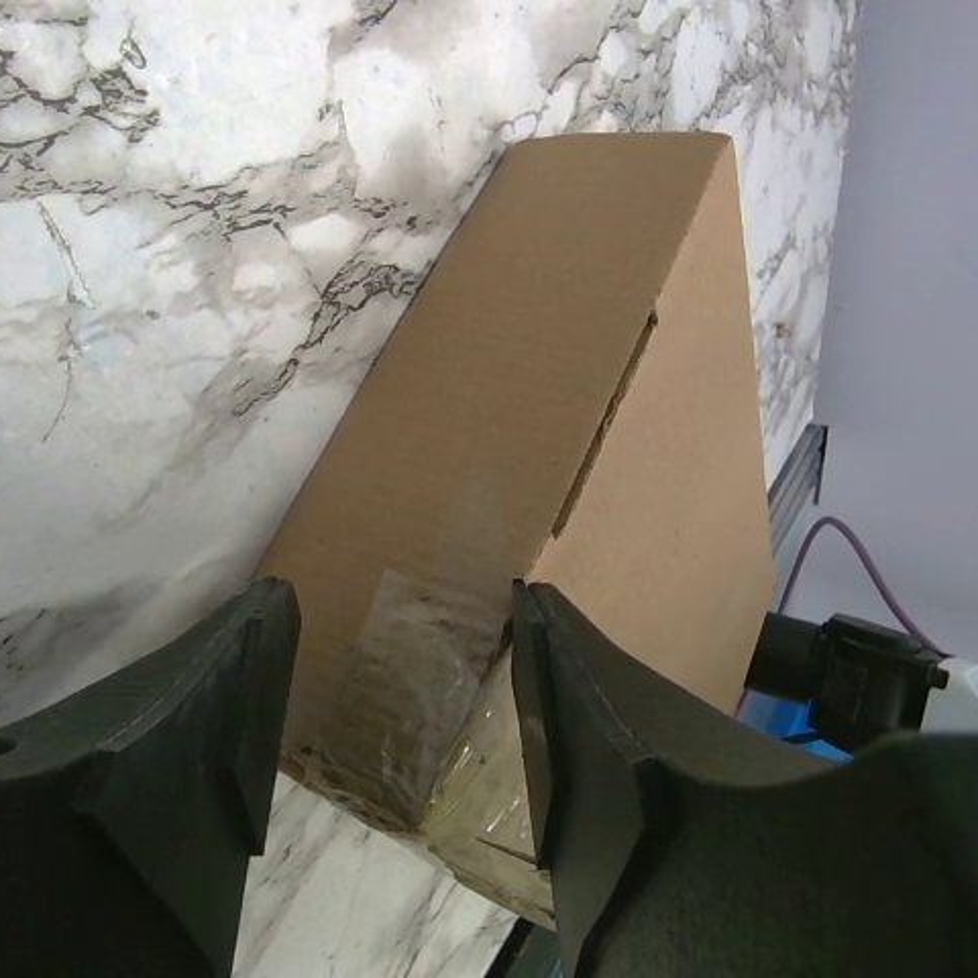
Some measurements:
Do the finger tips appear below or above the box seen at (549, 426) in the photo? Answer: Below.
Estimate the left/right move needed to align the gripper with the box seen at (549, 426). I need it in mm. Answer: 31 millimetres right.
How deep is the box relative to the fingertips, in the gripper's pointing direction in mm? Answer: About 40 millimetres.
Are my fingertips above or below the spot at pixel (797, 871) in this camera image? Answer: Above.
